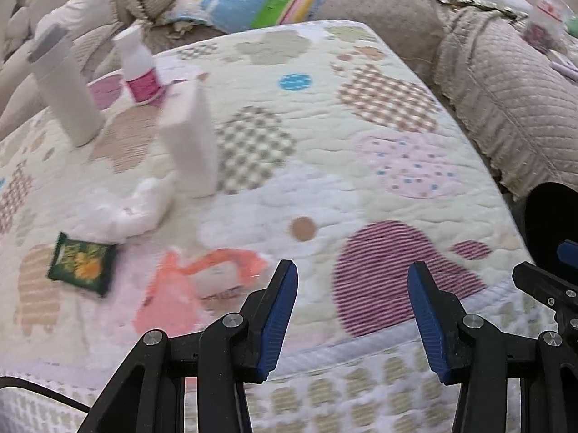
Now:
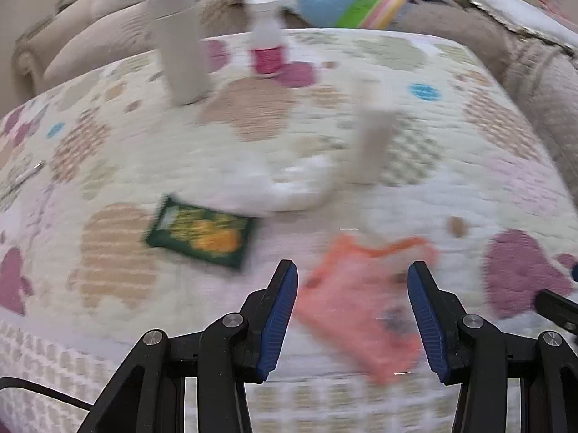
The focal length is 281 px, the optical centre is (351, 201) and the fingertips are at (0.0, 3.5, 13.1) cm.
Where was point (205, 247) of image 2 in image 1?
[81, 275]
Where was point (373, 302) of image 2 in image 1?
[184, 320]
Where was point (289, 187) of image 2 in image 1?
[129, 214]
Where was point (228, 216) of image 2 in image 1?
[97, 246]
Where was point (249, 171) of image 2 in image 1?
[100, 205]
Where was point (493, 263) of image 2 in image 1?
[350, 266]
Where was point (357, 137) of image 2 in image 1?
[169, 155]
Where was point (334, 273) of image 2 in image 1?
[159, 292]
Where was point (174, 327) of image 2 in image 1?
[72, 346]
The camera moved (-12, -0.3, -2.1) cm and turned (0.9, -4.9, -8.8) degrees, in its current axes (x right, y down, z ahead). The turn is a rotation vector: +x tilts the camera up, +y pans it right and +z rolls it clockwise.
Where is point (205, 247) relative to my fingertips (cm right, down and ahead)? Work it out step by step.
In image 1: (81, 275)
Lens distortion: too large to triangulate
Depth ≈ 19.5 cm
Right of the camera ≈ -11.4 cm
Down from the camera ≈ 3.5 cm
Offset = (right, down, depth) - fingertips = (-11.4, 3.5, 19.5) - (0.0, 3.5, 13.1) = (-11.4, 0.0, 6.4) cm
If I closed now, would that point be between the fingertips? no
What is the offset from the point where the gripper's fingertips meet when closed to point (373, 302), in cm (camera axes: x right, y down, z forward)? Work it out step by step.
In image 1: (184, 320)
Lens distortion: too large to triangulate
Depth ≈ 17.5 cm
Right of the camera ≈ 1.4 cm
Down from the camera ≈ 6.6 cm
Offset = (right, down, depth) - fingertips = (1.4, 6.6, 17.5) - (0.0, 3.5, 13.1) = (1.4, 3.1, 4.4) cm
If I closed now, would that point be between the fingertips? no
